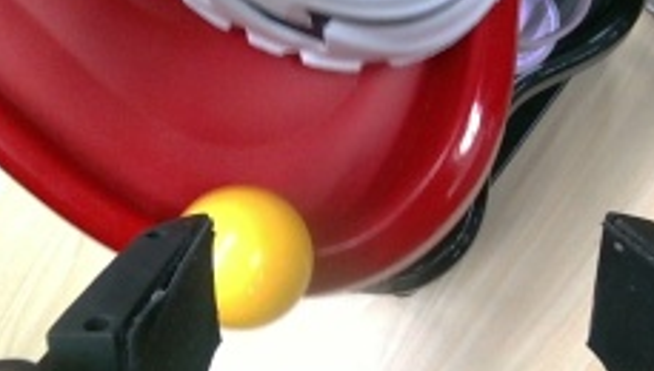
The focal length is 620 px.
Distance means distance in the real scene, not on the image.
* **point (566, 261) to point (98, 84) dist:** 37.5 cm.
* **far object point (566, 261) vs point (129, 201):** Point (566, 261).
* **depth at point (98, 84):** 15.7 cm.
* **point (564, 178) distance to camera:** 45.1 cm.
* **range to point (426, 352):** 45.3 cm.
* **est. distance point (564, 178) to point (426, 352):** 16.4 cm.
